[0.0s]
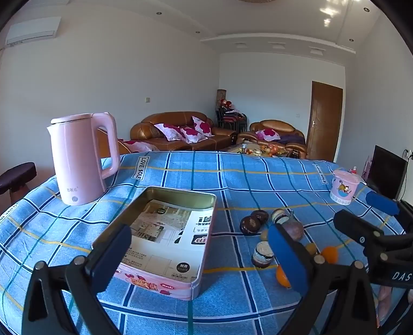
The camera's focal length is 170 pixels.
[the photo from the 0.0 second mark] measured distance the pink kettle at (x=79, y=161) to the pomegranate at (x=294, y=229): 0.46 meters
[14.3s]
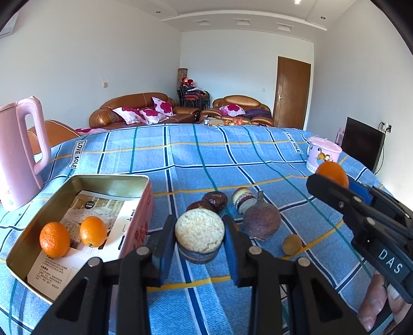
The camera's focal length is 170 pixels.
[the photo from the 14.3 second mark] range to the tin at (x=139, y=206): 0.17 meters
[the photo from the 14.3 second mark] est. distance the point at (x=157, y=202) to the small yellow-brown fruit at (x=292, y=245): 0.20 meters
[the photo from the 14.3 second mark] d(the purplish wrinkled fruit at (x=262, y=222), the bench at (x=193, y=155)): 0.23 meters
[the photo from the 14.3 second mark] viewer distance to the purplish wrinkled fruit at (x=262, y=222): 0.17 meters
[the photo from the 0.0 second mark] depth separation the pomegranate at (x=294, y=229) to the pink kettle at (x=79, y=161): 0.06 meters
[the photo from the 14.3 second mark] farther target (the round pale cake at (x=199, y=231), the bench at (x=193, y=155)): the bench
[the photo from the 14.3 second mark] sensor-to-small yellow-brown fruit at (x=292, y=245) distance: 0.16 meters
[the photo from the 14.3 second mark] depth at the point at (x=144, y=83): 2.91 meters
